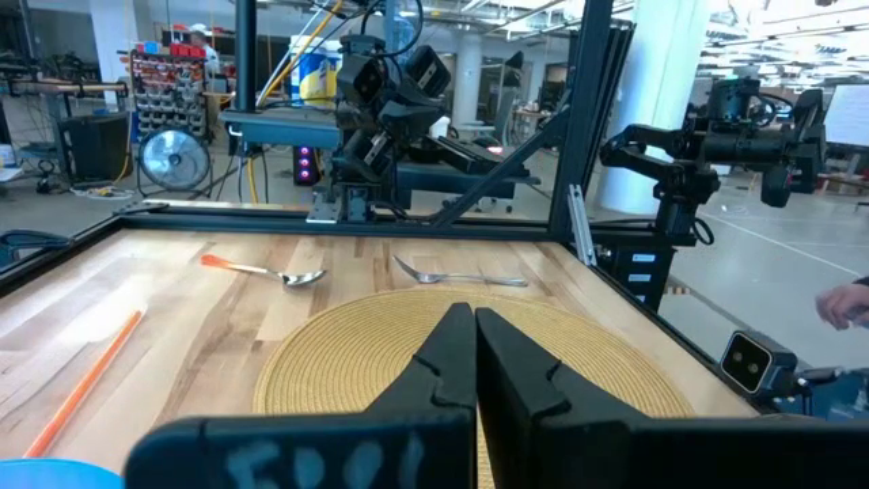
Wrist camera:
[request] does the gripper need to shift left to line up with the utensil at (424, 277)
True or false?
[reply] true
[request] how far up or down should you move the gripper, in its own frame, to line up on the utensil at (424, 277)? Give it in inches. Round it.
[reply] down 5 inches
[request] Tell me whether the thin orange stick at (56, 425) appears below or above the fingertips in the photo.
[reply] below
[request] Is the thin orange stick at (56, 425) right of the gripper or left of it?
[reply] left
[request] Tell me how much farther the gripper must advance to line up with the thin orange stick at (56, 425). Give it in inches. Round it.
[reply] about 4 inches
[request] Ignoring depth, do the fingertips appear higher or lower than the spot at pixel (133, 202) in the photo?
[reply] lower
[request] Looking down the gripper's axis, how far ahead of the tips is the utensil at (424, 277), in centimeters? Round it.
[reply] about 32 centimeters
